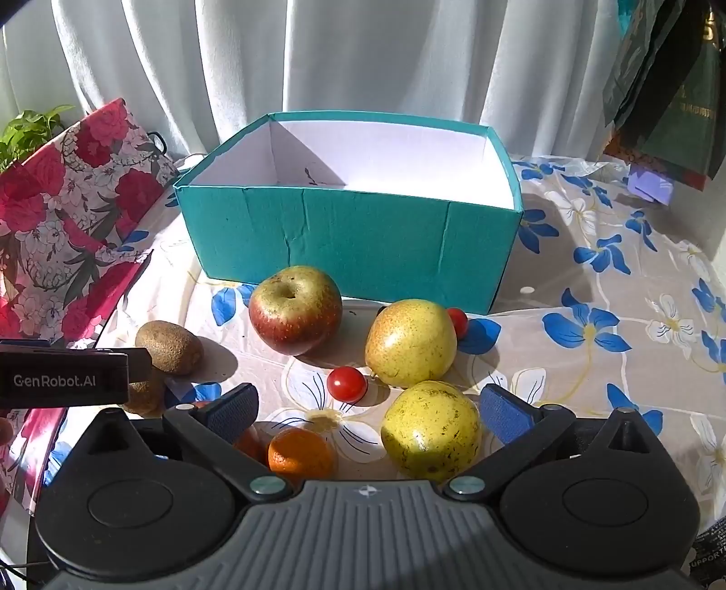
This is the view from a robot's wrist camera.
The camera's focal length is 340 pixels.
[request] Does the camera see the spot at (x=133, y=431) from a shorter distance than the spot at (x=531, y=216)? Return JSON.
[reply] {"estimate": true}
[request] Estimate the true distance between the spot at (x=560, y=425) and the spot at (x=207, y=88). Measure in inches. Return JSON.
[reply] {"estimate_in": 25.2}
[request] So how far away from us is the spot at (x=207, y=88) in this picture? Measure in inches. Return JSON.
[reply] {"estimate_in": 17.6}
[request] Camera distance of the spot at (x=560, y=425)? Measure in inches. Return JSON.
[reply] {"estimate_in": 3.0}
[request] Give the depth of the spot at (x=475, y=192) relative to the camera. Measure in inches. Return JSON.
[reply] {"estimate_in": 16.3}
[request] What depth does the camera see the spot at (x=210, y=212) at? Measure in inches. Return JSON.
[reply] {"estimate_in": 10.2}
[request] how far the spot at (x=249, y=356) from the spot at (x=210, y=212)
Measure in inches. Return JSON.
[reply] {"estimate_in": 5.0}
